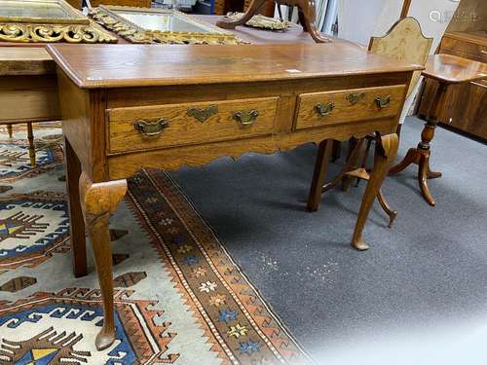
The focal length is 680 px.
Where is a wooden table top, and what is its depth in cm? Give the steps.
Location: (213, 63)
Endpoints: (58, 63), (418, 66)
Apparent span = √((418 - 58)² + (66 - 63)²) = 360 px
True span ≈ 119.4 cm
Distance = focal length × true span / apparent span = 680 × 119.4 / 360 = 225.5 cm
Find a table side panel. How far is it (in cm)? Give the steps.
Location: (239, 147)
Endpoints: (108, 166), (396, 124)
Apparent span = √((396 - 108)² + (166 - 124)²) = 291 px
True span ≈ 97.3 cm
Distance = focal length × true span / apparent span = 680 × 97.3 / 291 = 227.4 cm
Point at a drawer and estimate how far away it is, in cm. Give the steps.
Location: (189, 123)
Endpoints: (109, 132), (275, 113)
Apparent span = √((275 - 109)² + (132 - 113)²) = 167 px
True span ≈ 52.7 cm
Distance = focal length × true span / apparent span = 680 × 52.7 / 167 = 214.6 cm
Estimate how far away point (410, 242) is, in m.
3.178
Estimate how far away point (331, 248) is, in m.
3.043
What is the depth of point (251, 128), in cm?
229.7
